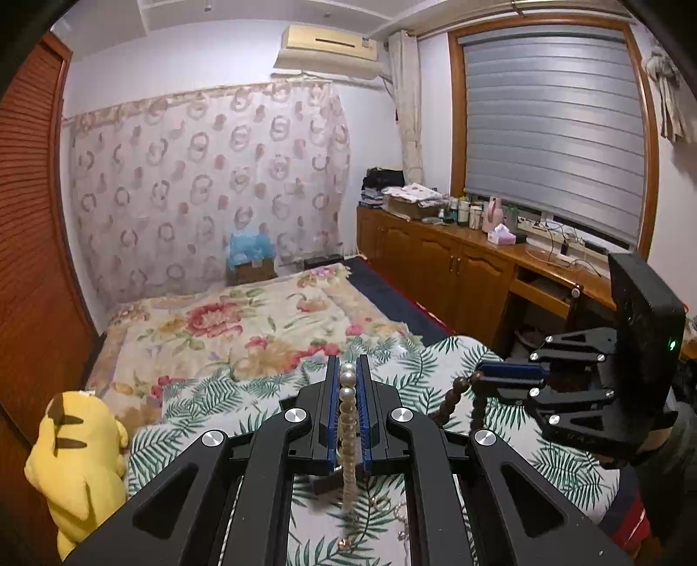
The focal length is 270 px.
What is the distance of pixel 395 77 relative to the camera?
1684 mm

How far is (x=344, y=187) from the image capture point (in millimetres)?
2145

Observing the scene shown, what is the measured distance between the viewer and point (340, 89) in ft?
5.769

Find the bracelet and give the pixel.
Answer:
[454, 401]

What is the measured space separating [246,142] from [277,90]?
48.9cm

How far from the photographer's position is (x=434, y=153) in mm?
1874

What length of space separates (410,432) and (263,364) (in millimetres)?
851

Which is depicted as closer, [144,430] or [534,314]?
[144,430]

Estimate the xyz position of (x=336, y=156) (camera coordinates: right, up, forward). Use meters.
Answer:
(-0.090, 1.150, 1.996)

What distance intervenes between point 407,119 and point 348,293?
5.259ft

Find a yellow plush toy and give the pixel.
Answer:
[79,453]

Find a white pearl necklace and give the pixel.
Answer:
(347, 417)

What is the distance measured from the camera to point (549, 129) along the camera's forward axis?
40.96 inches

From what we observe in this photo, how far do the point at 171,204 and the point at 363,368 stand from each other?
2.044 metres

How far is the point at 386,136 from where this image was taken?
6.954ft

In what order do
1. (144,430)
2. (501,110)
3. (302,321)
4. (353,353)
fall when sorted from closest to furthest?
(144,430), (353,353), (302,321), (501,110)

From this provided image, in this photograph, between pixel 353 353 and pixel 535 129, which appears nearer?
pixel 353 353

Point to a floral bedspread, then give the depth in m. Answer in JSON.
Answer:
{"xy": [227, 321], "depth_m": 1.078}

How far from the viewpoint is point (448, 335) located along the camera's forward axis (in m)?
1.005

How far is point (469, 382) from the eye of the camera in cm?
18.2

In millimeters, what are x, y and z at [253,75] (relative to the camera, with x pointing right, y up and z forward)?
(-711, 1657, 1411)
